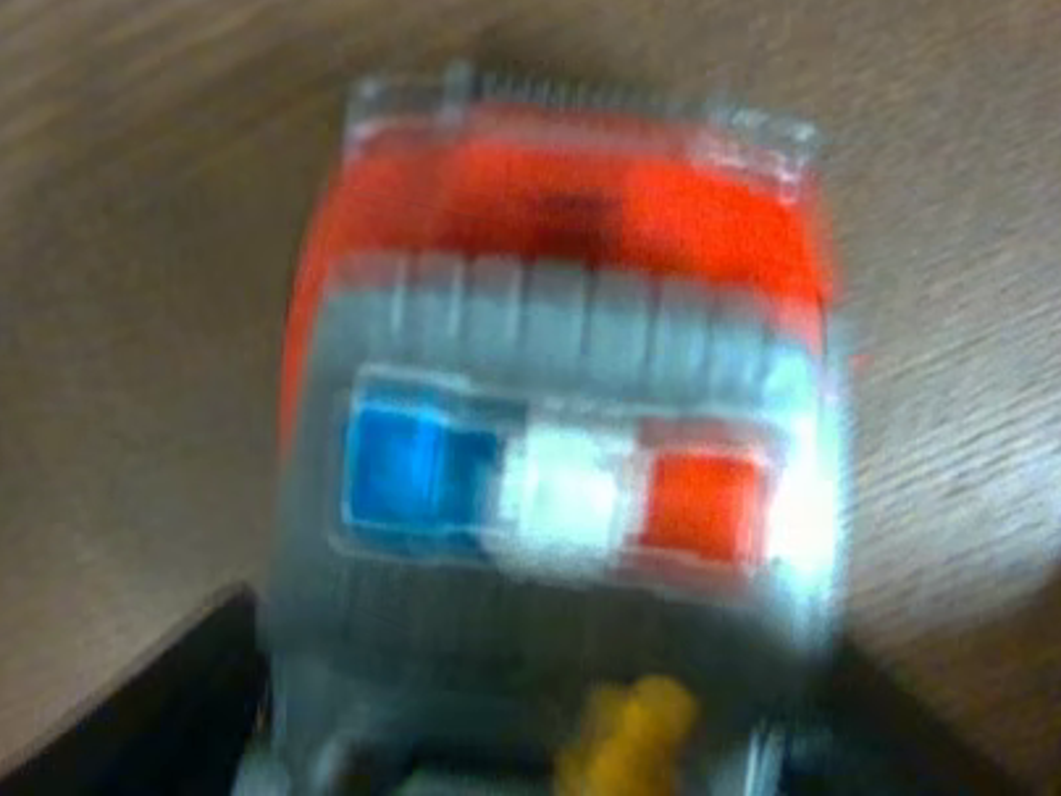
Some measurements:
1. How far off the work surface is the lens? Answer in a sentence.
It's 0.130m up.
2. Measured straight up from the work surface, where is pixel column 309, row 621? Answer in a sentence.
Its height is 0.063m.
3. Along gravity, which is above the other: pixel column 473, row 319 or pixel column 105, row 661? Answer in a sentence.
Pixel column 473, row 319 is higher.
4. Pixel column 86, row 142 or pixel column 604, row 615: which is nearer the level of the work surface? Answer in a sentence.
It's pixel column 86, row 142.
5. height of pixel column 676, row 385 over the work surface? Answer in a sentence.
Its height is 0.063m.
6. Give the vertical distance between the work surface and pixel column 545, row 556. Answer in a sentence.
It's 0.064m up.
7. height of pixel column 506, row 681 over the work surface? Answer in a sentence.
It's 0.065m up.
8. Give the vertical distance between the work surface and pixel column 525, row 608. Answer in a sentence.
It's 0.065m up.
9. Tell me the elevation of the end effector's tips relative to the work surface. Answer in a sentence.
The drop is 0.038m.
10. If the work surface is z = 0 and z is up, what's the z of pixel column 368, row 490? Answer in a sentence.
It's 0.063m up.
